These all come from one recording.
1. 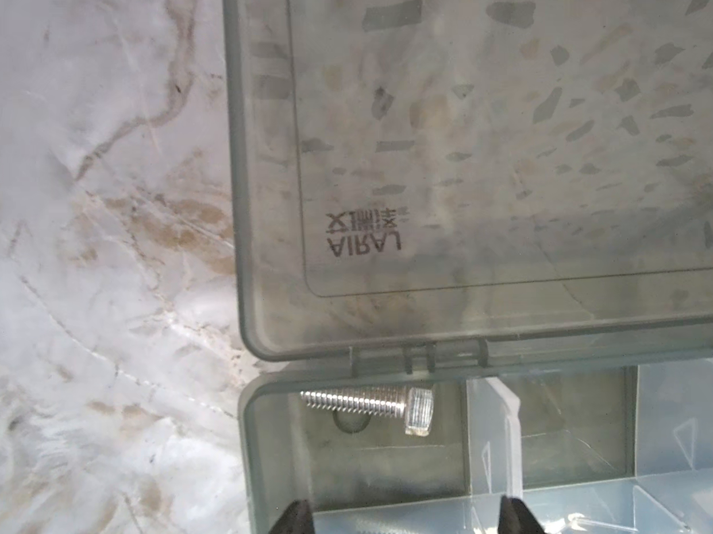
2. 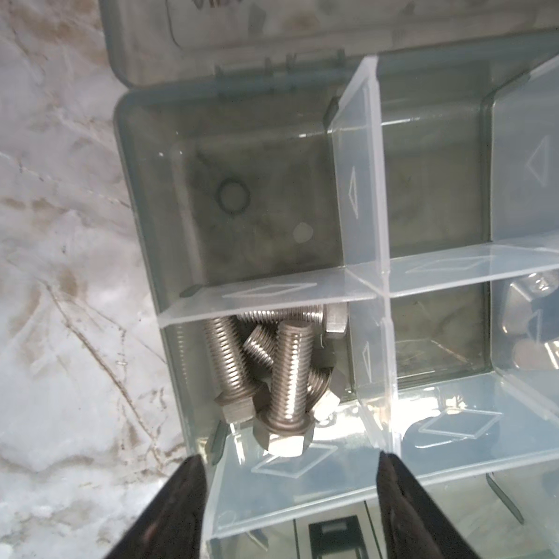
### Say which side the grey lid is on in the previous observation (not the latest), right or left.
right

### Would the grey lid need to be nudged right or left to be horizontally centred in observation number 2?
right

